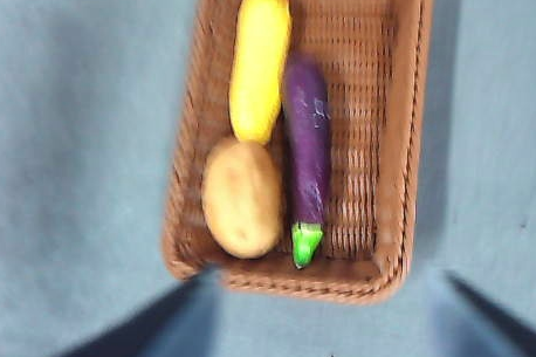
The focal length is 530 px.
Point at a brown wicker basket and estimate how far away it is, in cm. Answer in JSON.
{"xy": [400, 36], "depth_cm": 44.3}
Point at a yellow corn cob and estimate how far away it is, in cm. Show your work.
Position in the image: (260, 60)
Opposite edges: (233, 59), (284, 66)
Size in pixels = √((284 − 233)² + (66 − 59)²) = 51 px
True size ≈ 4.4 cm
Distance = focal length × true size ÷ size in pixels = 530 × 4.4 ÷ 51 = 45.7 cm
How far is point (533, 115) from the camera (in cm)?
44.3
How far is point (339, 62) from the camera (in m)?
0.473
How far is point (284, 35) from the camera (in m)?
0.453
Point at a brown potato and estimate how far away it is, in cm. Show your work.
Position in the image: (244, 196)
Opposite edges: (242, 141), (242, 258)
Size in pixels = 258 − 141 = 117 px
True size ≈ 9.2 cm
Distance = focal length × true size ÷ size in pixels = 530 × 9.2 ÷ 117 = 41.7 cm
